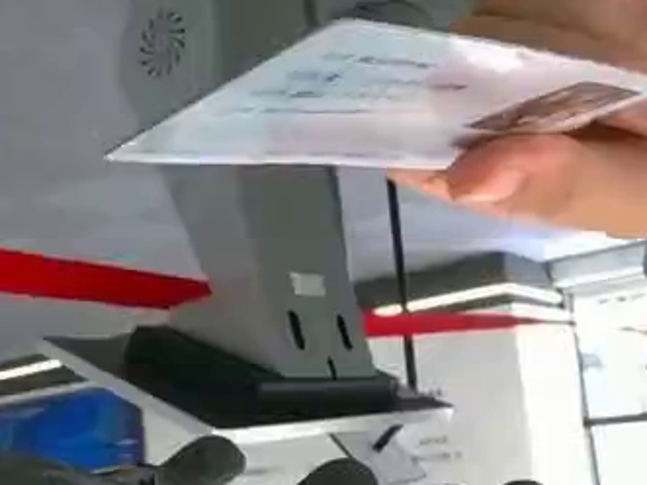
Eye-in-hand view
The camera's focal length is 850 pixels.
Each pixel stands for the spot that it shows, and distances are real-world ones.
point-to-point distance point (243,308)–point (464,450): 4.51 m.
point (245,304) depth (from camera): 1.03 m.
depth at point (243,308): 1.04 m.
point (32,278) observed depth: 1.04 m.
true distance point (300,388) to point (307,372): 0.03 m.
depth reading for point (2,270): 1.01 m.
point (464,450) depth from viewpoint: 5.26 m.
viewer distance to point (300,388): 0.99 m.
